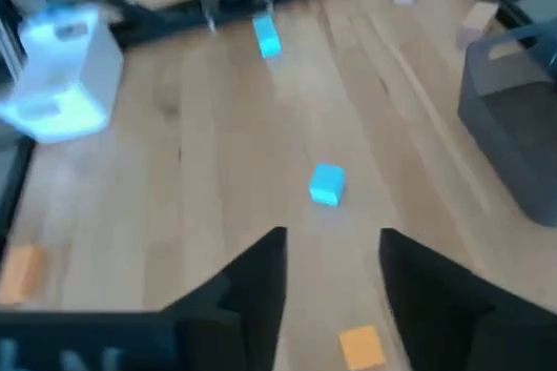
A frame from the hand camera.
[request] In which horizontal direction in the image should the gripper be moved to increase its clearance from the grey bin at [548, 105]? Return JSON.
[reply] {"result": "left"}
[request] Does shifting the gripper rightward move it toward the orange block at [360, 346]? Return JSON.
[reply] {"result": true}
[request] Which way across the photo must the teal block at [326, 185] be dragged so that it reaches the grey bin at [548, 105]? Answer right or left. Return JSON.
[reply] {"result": "right"}
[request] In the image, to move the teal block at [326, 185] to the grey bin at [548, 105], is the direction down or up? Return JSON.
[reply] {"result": "up"}
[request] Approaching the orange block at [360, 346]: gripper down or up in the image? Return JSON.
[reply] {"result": "down"}
